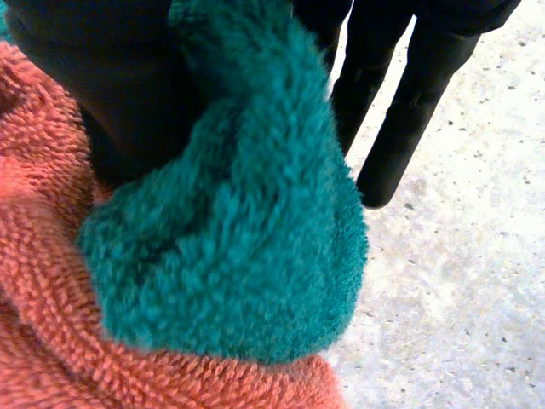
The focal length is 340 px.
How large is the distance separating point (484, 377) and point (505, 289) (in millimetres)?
127

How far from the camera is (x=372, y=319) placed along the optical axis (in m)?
0.48

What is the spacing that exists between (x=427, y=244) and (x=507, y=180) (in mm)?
153

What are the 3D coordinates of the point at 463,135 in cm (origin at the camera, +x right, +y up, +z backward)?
(29.2, 9.9, -50.1)

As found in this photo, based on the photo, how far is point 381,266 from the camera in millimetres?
489

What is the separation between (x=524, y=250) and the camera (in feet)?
1.57

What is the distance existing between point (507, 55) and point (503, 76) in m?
0.03

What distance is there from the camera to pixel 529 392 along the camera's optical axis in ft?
1.50

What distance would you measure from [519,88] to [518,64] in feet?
0.12

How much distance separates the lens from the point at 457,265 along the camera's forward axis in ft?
1.58

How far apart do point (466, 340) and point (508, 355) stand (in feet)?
0.20

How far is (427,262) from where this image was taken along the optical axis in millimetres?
485

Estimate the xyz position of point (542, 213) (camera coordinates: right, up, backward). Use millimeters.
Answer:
(395, -17, -481)

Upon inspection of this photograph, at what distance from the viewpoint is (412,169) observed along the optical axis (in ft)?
1.64

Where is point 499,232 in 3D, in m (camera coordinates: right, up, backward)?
(0.334, -0.044, -0.483)

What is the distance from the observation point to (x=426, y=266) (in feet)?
1.59

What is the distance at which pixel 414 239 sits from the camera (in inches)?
19.29

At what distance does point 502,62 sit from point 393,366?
1.587 ft
